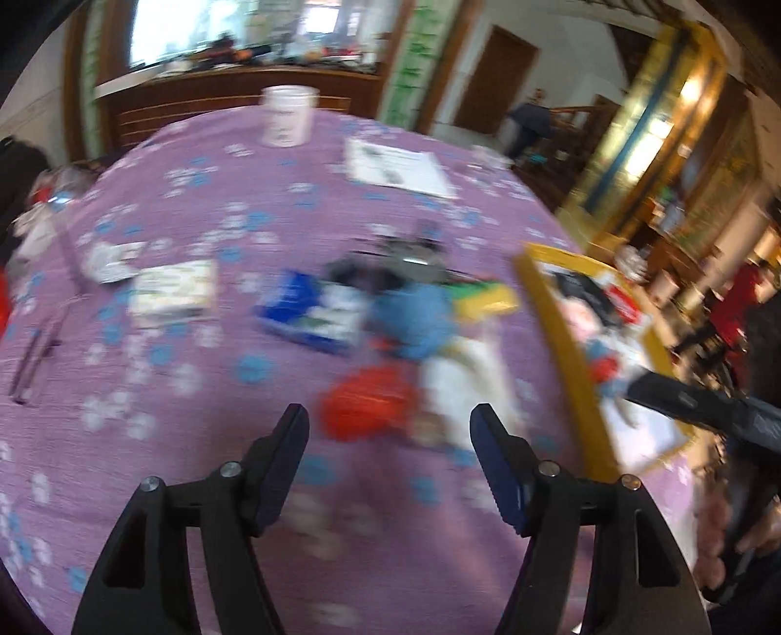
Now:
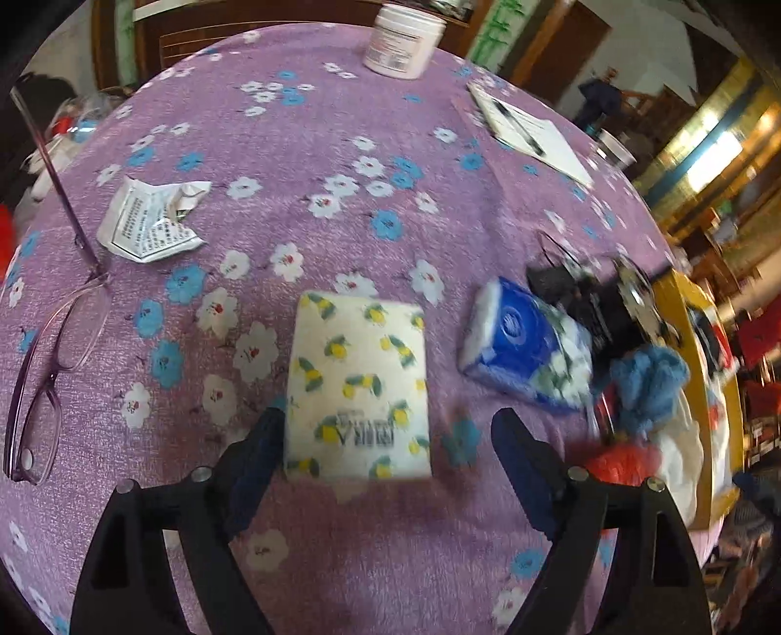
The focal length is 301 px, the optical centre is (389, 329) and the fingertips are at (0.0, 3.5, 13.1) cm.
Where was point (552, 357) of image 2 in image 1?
[309, 309]
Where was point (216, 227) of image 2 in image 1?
[144, 266]
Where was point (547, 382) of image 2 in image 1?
[303, 324]
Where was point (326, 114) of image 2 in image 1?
[219, 189]
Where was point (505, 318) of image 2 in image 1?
[289, 292]
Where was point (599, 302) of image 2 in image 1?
[384, 273]
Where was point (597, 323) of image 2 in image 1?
[382, 287]
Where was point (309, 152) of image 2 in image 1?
[201, 217]
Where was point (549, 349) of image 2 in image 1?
[310, 304]
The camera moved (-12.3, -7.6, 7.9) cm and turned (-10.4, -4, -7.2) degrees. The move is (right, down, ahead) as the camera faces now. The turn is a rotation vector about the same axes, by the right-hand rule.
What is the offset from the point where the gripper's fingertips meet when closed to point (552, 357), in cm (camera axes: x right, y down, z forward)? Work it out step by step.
In image 1: (309, 309)
Lens distortion: too large to triangulate
Depth by eye: about 14.1 cm
Right of the camera: about 8.5 cm
Down from the camera: about 1.5 cm
From the fingertips = (right, down, depth) - fingertips = (8.5, 1.5, 14.1) - (0.0, 3.5, 13.1) = (8.5, -2.0, 1.0) cm
Between the fingers? no
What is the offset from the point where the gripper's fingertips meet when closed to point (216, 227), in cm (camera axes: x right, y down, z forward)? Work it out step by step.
In image 1: (144, 266)
Lens distortion: too large to triangulate
Depth by eye: about 14.2 cm
Right of the camera: about -9.7 cm
Down from the camera: about -5.7 cm
From the fingertips = (right, down, depth) - fingertips = (-9.7, -5.7, 14.2) - (0.0, 3.5, 13.1) = (-9.7, -9.2, 1.1) cm
Between the fingers? no
